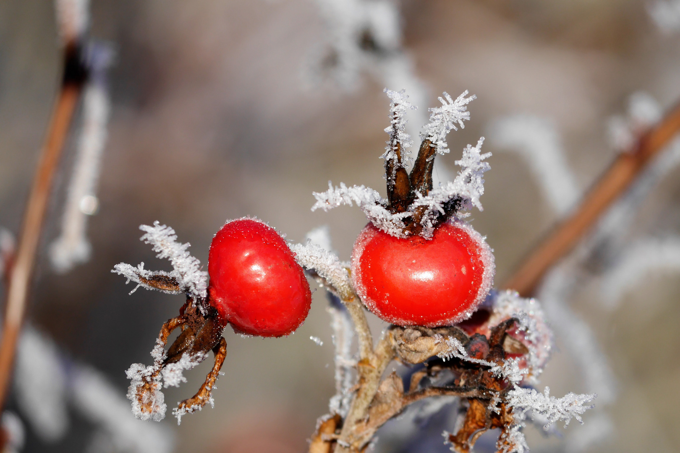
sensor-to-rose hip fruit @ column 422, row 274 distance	6.2 cm
